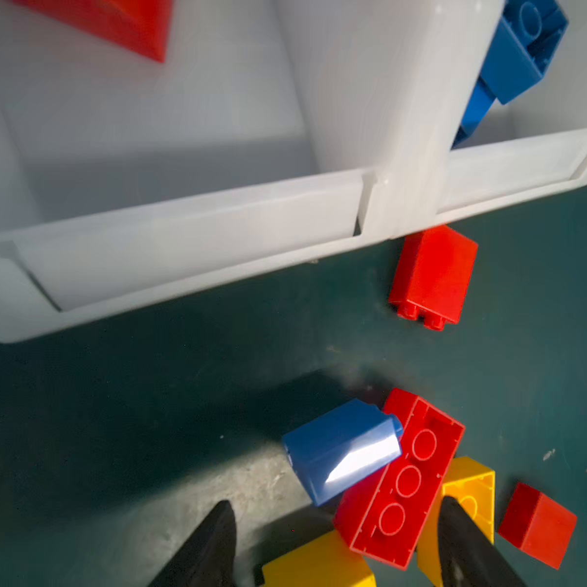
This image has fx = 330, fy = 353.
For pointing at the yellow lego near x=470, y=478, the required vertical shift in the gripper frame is down.
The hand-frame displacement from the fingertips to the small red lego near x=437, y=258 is 4.8 centimeters to the right, 4.2 centimeters up and 8.3 centimeters forward.
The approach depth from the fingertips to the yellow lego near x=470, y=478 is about 4.3 centimeters.
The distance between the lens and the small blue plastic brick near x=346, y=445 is 12.1 centimeters.
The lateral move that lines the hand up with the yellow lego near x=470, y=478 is 6.4 centimeters to the right.
